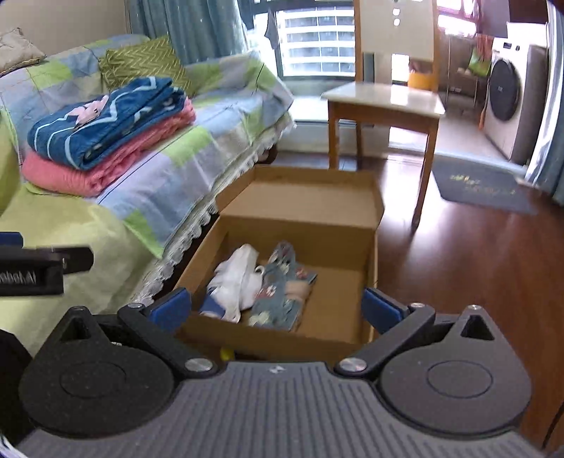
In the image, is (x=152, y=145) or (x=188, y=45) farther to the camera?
(x=188, y=45)

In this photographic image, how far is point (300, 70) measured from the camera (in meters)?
2.510

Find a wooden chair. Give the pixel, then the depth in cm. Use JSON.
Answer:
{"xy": [384, 106], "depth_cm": 68.8}

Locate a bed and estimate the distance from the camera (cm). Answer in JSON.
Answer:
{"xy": [70, 226], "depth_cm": 40.8}

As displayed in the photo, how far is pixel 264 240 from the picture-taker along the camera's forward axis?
551 millimetres

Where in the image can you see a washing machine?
[511, 102]

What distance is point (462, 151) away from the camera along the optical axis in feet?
4.127

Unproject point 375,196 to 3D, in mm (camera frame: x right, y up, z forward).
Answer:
(228, 66, 569)

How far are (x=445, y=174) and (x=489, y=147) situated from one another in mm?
794

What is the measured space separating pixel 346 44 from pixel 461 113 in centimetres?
136.2

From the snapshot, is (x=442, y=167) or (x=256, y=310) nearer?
(x=256, y=310)

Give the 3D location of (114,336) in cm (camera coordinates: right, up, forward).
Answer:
(-5.5, -3.8, 7.1)

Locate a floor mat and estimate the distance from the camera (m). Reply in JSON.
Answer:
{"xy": [483, 185], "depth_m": 1.007}

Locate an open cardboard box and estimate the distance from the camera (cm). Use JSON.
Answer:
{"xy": [352, 218], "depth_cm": 50.0}

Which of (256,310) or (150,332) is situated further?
(256,310)

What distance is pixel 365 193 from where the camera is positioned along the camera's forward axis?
60.9 cm

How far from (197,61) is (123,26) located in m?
0.612

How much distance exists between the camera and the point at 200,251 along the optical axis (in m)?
0.477

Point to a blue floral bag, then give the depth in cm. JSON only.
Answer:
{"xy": [285, 287], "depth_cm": 45.8}

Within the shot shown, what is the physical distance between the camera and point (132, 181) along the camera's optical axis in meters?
0.508

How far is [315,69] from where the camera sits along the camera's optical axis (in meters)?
2.445

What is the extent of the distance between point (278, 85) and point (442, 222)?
862mm

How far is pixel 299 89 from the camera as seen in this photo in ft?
7.502
